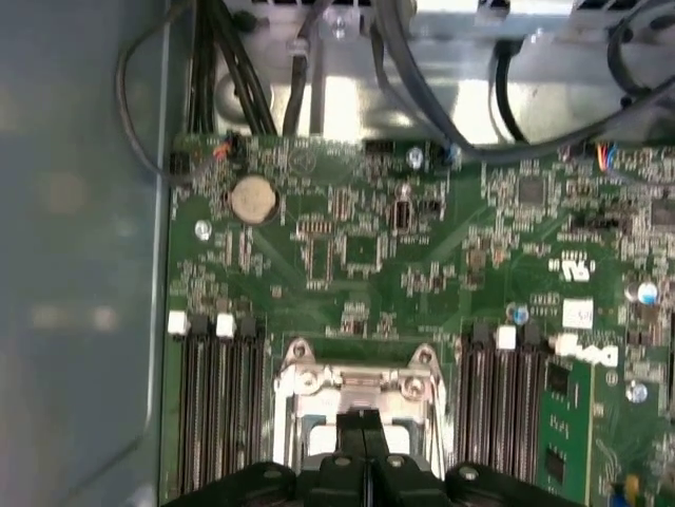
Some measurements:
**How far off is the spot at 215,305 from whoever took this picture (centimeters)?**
19.0 centimeters

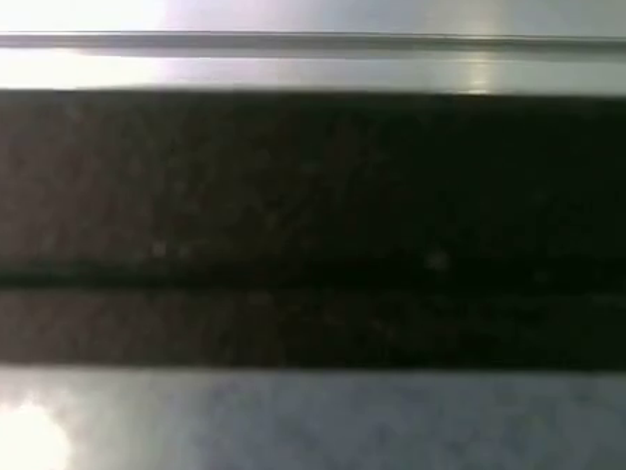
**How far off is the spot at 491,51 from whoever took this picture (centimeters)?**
21.0 centimeters

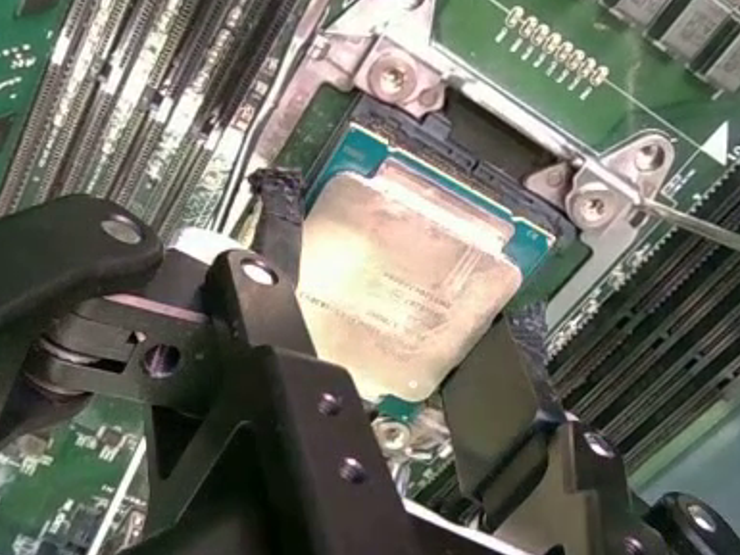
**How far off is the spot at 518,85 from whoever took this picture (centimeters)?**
14.4 centimeters

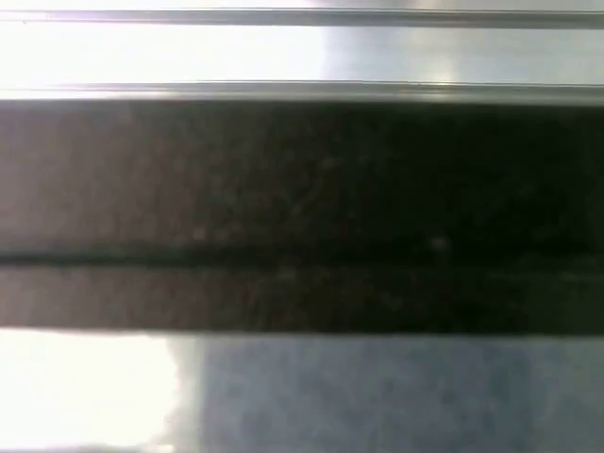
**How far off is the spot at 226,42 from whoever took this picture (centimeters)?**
19.7 centimeters

